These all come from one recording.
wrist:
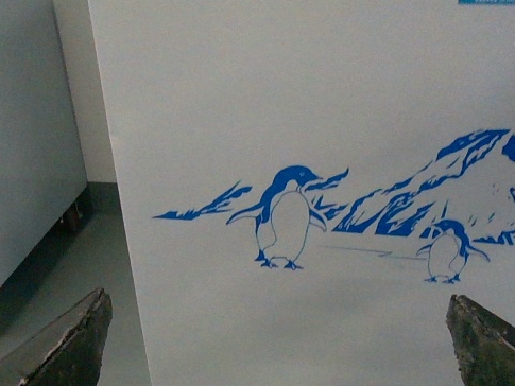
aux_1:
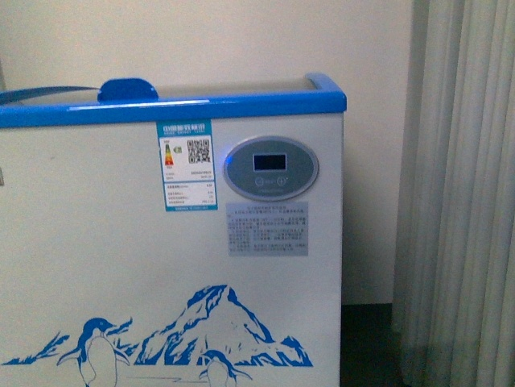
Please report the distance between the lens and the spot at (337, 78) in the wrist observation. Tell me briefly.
I'd estimate 372mm.
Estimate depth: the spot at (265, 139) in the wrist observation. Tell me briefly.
404mm, roughly.
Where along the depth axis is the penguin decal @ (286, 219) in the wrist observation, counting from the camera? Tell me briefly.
Estimated at 441mm.
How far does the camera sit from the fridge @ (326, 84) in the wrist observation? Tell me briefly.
The depth is 375mm.
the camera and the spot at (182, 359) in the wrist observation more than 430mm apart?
Yes
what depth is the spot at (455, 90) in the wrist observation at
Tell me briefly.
365mm.
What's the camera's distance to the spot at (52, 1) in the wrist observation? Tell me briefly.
It's 900mm away.
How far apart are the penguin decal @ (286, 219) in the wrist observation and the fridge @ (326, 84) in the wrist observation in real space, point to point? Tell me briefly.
Roughly 141mm.
